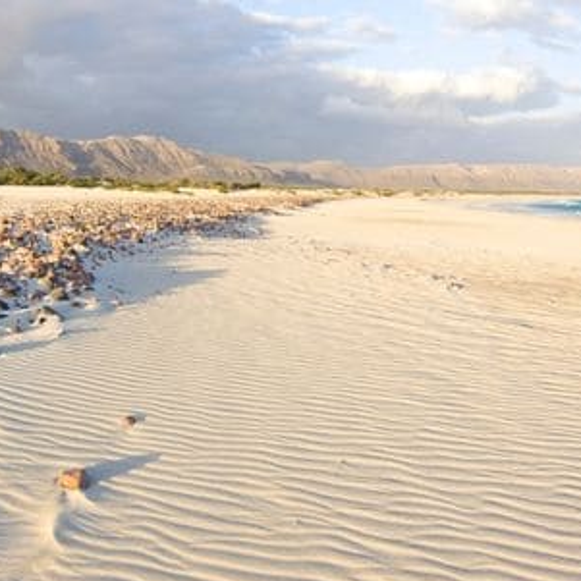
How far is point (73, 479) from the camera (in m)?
3.953
